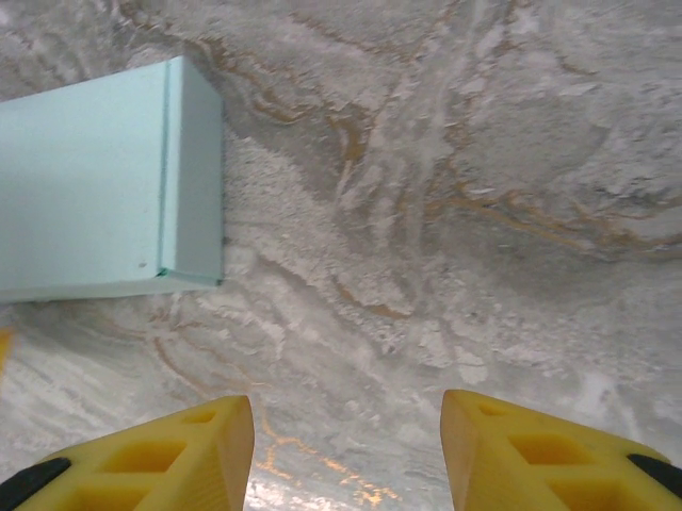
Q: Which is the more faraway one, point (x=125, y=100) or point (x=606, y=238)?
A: point (x=125, y=100)
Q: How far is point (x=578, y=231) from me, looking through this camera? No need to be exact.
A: 0.17 meters
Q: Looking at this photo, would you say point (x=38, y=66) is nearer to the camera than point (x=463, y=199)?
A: nope
